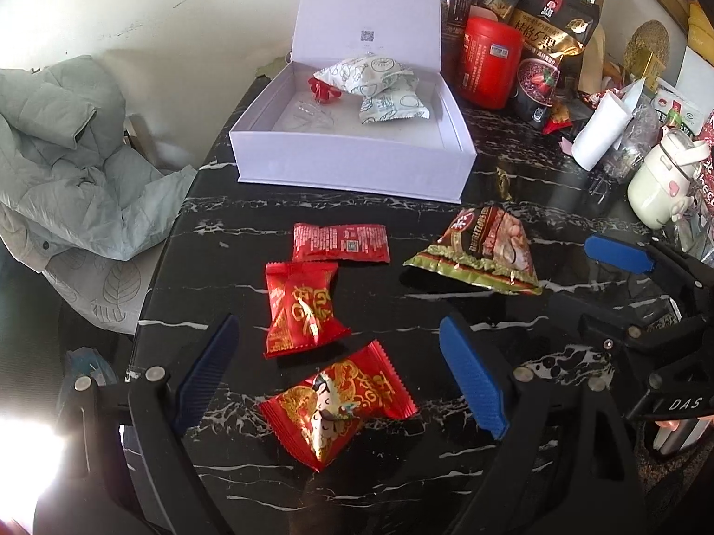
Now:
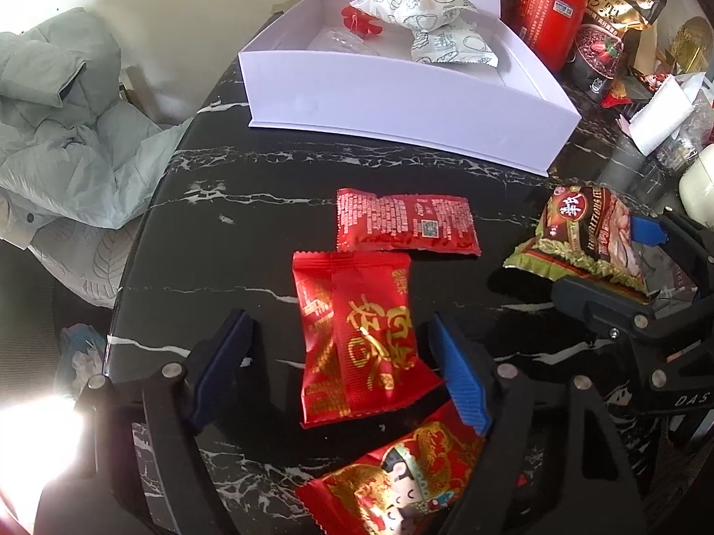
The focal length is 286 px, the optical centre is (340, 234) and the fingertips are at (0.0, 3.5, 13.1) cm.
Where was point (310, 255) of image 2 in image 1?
[275, 265]
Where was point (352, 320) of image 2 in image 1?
[294, 295]
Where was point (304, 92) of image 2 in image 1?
[274, 159]
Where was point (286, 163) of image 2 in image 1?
[263, 207]
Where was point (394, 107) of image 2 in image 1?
[334, 167]
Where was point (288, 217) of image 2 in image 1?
[263, 242]
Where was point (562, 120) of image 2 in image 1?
[463, 162]
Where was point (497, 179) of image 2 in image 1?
[413, 210]
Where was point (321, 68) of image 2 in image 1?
[283, 144]
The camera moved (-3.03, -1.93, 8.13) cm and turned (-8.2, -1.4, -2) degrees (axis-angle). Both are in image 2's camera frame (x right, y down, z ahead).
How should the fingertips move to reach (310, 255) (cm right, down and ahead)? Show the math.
Same point in image 1: (275, 265)
Lens distortion: small
With the camera's turn undone = (275, 265) rotated by (8.2, 1.4, 2) degrees = (282, 222)
Parallax in y = 222 - 255 = -33 px
Pixels from centre = 222 - 234 = -12 px
Depth = (focal length × move down - pixels from centre × move ahead) / parallax = (286 × (-1.93) - (-12) × 8.13) / (-33) = (-551.98 - (-97.56)) / (-33) = -454.42 / (-33) = 13.8 cm
Right of the camera = (x - centre x) × depth / focal length = (310 - 340) × 13.8 / 286 = -1.4 cm
Down from the camera = (y - centre y) × depth / focal length = (255 - 234) × 13.8 / 286 = 1.0 cm
Offset = (right, down, depth) - fingertips = (-1.4, 1.0, 13.8) - (0.0, 3.5, 13.1) = (-1.4, -2.5, 0.7) cm
If I closed now, would that point be between the fingertips? no
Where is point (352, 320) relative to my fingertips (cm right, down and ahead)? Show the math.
Same point in image 1: (294, 295)
Lens distortion: small
With the camera's turn undone = (294, 295) rotated by (8.2, 1.4, 2) degrees = (301, 252)
Parallax in y = 252 - 320 = -68 px
Pixels from centre = 252 - 234 = 18 px
Depth = (focal length × move down - pixels from centre × move ahead) / parallax = (286 × (-1.93) - 18 × 8.13) / (-68) = (-551.98 - 146.34) / (-68) = -698.32 / (-68) = 10.3 cm
Right of the camera = (x - centre x) × depth / focal length = (352 - 340) × 10.3 / 286 = 0.4 cm
Down from the camera = (y - centre y) × depth / focal length = (320 - 234) × 10.3 / 286 = 3.1 cm
Offset = (right, down, depth) - fingertips = (0.4, 3.1, 10.3) - (0.0, 3.5, 13.1) = (0.4, -0.4, -2.8) cm
If I closed now, would that point be between the fingertips? maybe
